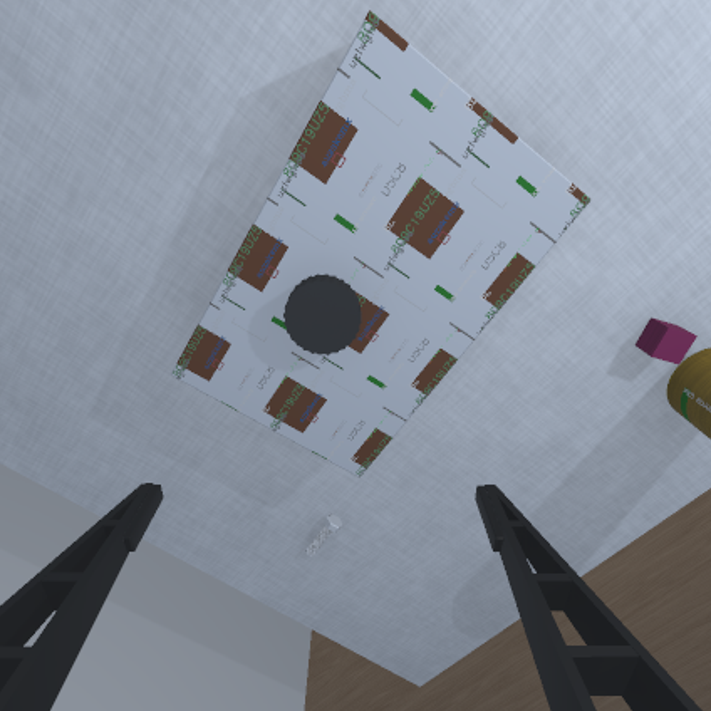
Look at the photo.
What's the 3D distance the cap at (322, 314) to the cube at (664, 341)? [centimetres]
Roughly 21.5 centimetres in a straight line.
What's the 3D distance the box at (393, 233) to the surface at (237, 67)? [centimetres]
Roughly 12.0 centimetres in a straight line.
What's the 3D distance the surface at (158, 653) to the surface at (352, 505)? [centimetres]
Roughly 37.0 centimetres in a straight line.
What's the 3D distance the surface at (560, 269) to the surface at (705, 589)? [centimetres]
Roughly 146.5 centimetres in a straight line.
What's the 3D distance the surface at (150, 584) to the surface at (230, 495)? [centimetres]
Roughly 34.4 centimetres in a straight line.
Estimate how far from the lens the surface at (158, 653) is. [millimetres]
Maybe 541 millimetres.
